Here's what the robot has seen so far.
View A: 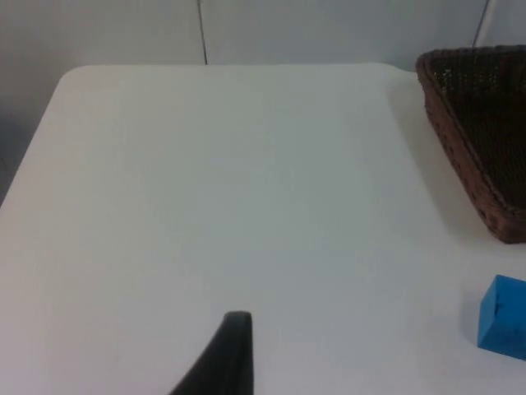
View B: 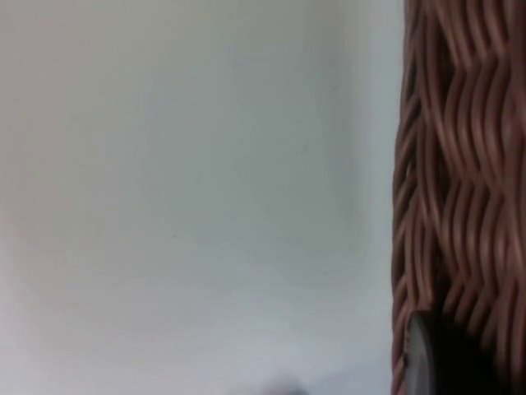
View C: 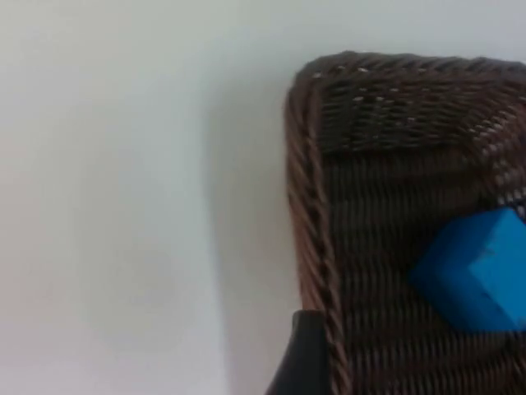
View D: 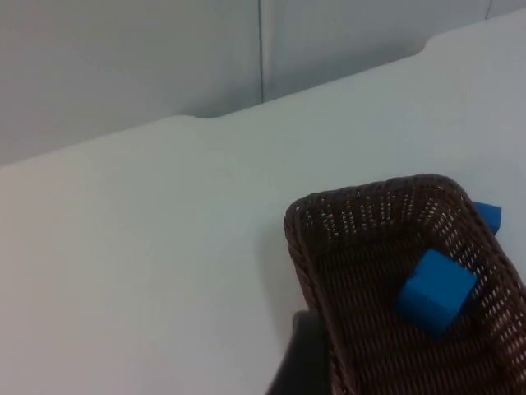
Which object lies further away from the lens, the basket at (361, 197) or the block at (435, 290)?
The basket
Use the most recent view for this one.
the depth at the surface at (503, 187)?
Roughly 61 cm
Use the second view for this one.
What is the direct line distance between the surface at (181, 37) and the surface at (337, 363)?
Roughly 25 cm
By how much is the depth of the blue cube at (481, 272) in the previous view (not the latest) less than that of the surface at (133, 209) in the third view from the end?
4 cm
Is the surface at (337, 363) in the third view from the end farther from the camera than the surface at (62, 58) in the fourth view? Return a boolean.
False
